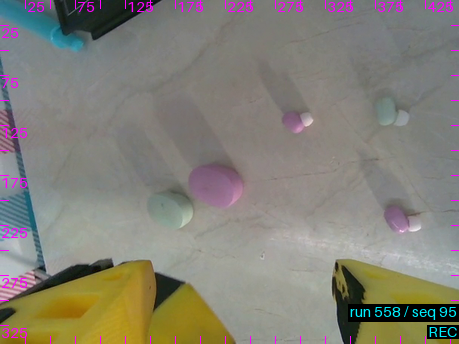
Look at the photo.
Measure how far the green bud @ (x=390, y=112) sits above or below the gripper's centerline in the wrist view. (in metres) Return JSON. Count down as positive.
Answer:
{"down_m": -0.008}
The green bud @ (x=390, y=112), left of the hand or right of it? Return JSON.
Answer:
{"estimate": "right"}
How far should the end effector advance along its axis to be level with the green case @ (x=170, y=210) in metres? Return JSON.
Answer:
{"estimate_m": 0.222}
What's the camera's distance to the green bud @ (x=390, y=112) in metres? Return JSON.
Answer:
{"estimate_m": 0.225}
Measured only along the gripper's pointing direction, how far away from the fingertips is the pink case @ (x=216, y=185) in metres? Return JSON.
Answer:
{"estimate_m": 0.196}
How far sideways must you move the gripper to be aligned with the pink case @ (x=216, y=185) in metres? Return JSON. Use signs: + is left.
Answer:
{"left_m": 0.025}
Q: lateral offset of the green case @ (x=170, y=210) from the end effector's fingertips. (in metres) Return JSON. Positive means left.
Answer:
{"left_m": 0.083}
